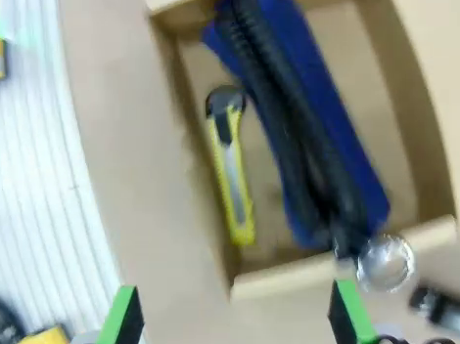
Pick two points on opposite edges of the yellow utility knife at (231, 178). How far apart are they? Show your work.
True size ~ 14.7 cm
Opposite edges: (224, 85), (236, 244)
Size in pixels = sqrt((236 - 224)**2 + (244 - 85)**2) = 159 px
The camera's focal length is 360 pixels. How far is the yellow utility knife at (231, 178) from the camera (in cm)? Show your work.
Depth = focal length * true size / size in pixels = 360 * 14.7 / 159 = 33.3 cm
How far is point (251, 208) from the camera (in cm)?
32.8
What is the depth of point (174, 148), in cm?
33.6
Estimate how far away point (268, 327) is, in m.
0.338
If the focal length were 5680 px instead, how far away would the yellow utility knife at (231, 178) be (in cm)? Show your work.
Depth = focal length * true size / size in pixels = 5680 * 14.7 / 159 = 525.1 cm
